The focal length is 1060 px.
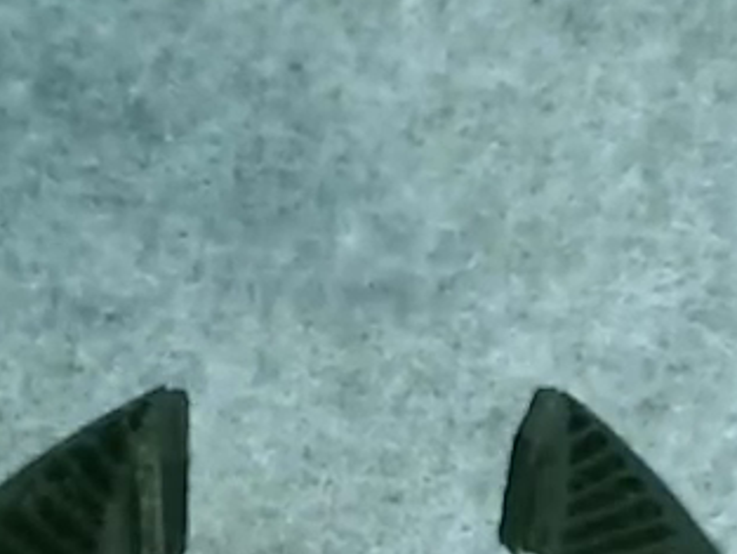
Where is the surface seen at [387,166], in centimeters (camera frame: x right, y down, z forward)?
(0.2, -1.4, 13.8)

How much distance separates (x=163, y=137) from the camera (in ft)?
0.438

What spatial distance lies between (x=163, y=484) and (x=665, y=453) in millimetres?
75

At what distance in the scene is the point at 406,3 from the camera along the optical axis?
0.133 meters

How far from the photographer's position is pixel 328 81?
0.440 feet

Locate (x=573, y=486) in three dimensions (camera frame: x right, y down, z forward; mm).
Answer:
(20, 21, 109)

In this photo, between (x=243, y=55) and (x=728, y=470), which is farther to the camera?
(x=728, y=470)

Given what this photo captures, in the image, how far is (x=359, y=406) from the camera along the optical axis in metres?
0.147

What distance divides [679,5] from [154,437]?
8.4cm

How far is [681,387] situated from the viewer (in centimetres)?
15.1

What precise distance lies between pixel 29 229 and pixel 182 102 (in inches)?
1.03

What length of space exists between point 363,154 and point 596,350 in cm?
4.2

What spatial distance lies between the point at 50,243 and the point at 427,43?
0.055 metres

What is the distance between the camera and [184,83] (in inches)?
5.20

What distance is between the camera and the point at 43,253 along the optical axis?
136 mm

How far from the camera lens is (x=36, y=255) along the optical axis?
136 millimetres

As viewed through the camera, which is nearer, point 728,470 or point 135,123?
point 135,123

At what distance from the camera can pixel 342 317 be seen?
0.469 feet

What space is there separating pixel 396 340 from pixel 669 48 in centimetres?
5.1

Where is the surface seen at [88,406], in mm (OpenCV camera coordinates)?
(-38, 18, 142)
